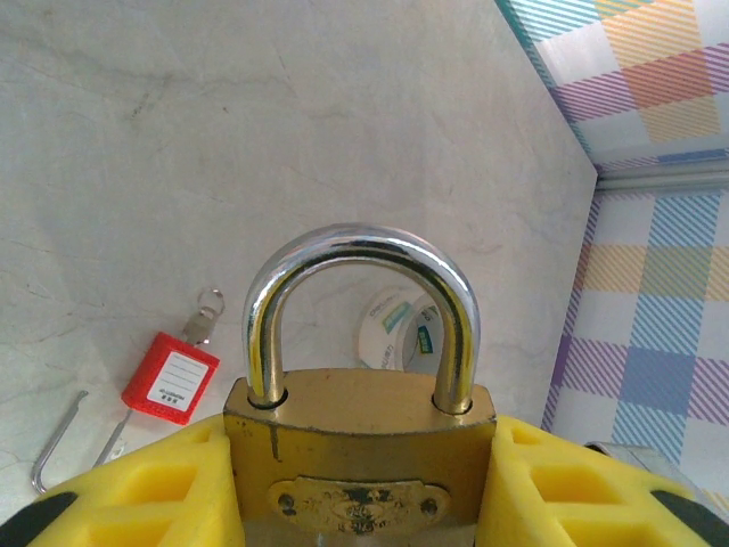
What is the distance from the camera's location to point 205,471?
2.69 inches

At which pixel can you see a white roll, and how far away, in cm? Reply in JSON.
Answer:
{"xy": [399, 329], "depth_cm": 36.4}

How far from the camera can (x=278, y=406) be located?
8.0cm

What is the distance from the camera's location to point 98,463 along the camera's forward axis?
0.849ft

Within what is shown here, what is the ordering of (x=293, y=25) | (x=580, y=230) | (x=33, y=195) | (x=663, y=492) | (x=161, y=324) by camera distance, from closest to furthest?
1. (x=663, y=492)
2. (x=33, y=195)
3. (x=161, y=324)
4. (x=293, y=25)
5. (x=580, y=230)

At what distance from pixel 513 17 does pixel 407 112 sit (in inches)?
10.25

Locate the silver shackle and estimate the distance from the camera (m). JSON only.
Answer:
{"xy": [359, 255], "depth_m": 0.074}

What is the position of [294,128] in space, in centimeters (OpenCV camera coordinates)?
(-4.8, -11.1, 33.7)

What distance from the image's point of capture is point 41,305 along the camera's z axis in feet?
0.772

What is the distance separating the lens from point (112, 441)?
0.263 metres

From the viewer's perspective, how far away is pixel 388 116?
0.407 meters

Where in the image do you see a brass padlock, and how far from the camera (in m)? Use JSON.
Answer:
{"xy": [359, 443], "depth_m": 0.074}

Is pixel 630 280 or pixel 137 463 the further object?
pixel 630 280

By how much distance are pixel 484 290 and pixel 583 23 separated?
0.349 meters

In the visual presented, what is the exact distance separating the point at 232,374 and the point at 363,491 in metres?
0.257

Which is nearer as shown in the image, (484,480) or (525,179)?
(484,480)

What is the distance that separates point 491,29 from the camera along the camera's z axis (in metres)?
0.514

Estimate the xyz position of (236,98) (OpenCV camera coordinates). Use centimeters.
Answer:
(-8.3, -12.0, 30.3)

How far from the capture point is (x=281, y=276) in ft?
0.247

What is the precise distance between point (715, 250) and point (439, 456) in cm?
80.9
